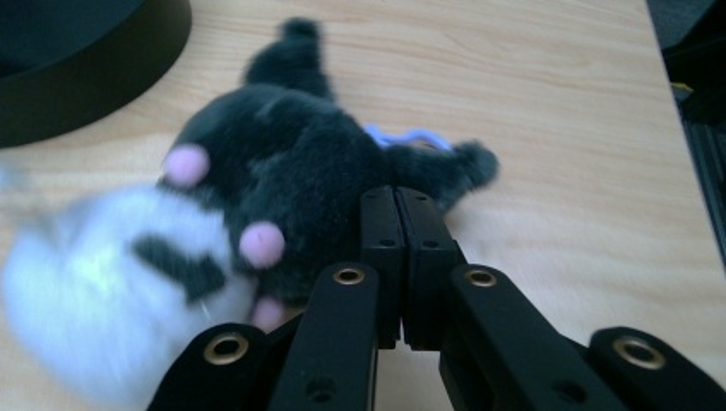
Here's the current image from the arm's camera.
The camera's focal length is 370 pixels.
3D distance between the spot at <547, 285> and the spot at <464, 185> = 4.5 cm
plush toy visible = Yep
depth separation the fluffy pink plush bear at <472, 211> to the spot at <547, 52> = Can't see any fluffy pink plush bear
